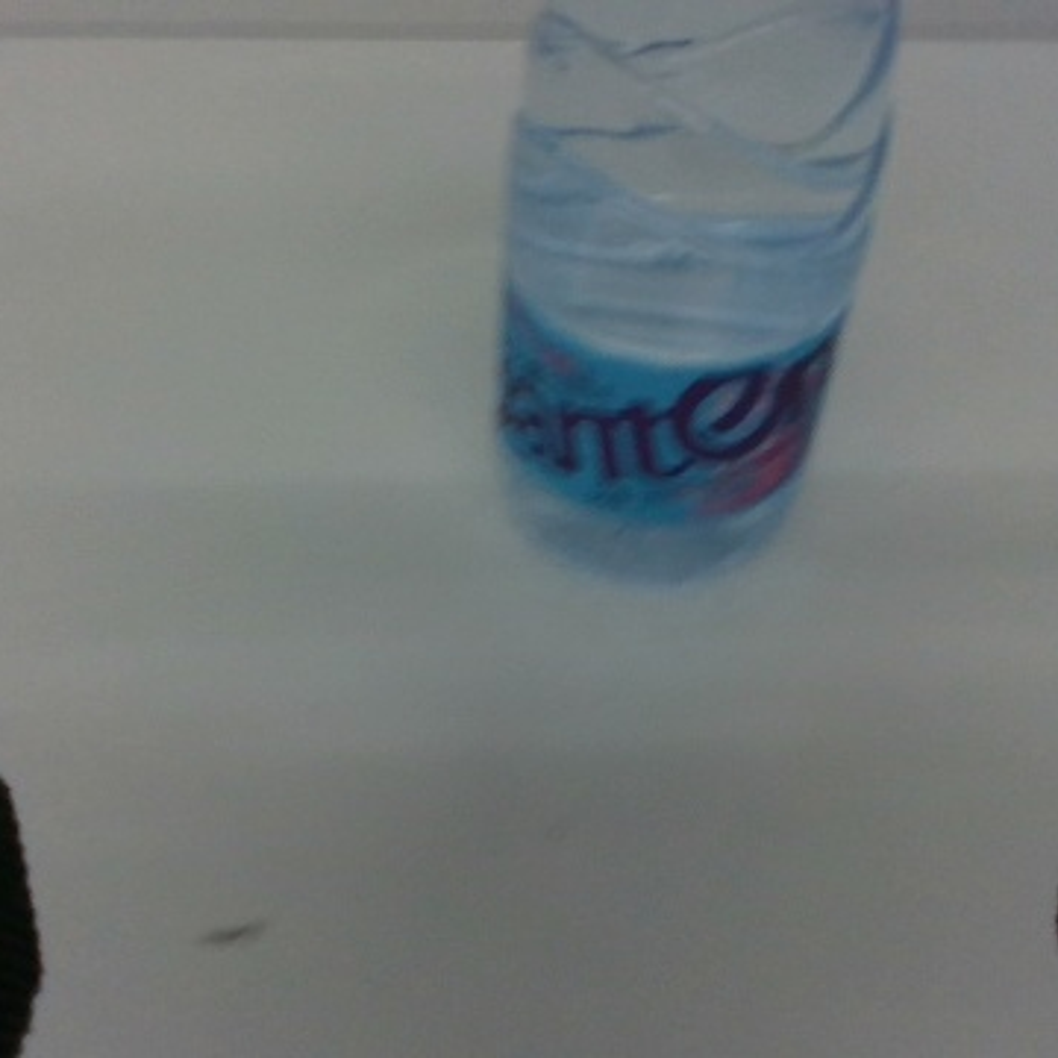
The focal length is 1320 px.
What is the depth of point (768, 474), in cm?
25.2
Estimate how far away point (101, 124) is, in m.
0.41
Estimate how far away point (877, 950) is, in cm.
22.7
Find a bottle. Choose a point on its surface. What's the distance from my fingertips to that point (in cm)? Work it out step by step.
Where the fingertips would meet: pixel (559, 893), depth ≈ 11.9 cm
Bottle: pixel (624, 336), depth ≈ 22.5 cm
Ahead = object depth - fingertip depth = 22.5 - 11.9 = 10.6 cm
Right of the fingertips ≈ 1.8 cm
Down from the fingertips ≈ -6.6 cm
Total distance = √(ahead² + right² + down²) = √(10.6² + 1.8² + (-6.6)²) = 12.6 cm
